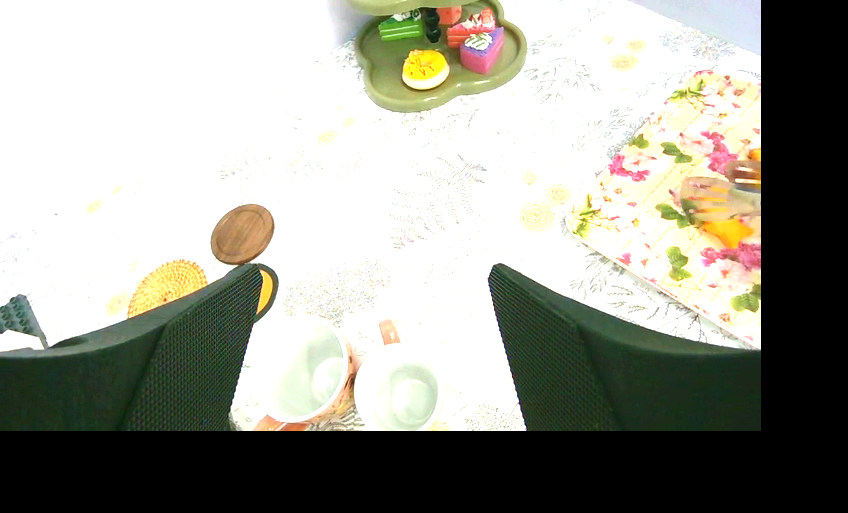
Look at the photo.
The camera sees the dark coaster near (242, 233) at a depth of 50.6 centimetres.
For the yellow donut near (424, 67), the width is 6.8 centimetres.
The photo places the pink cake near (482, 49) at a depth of 54.2 centimetres.
